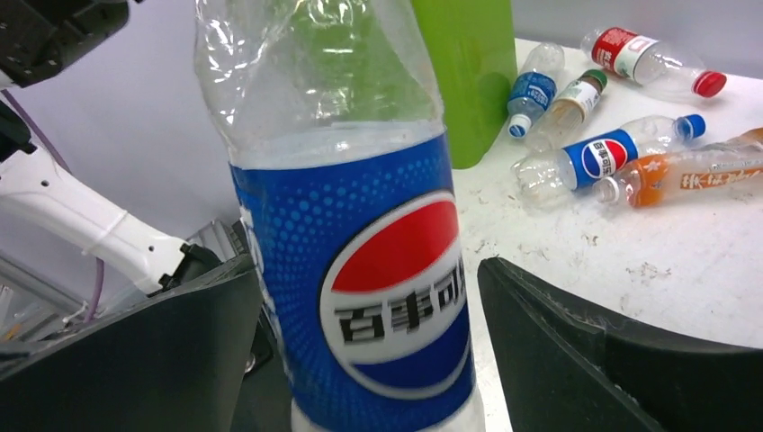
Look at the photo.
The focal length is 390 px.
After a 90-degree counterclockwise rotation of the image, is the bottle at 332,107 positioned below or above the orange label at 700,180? Below.
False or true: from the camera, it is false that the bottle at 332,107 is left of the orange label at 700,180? False.
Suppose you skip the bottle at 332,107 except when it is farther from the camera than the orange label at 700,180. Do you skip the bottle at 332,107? Yes.
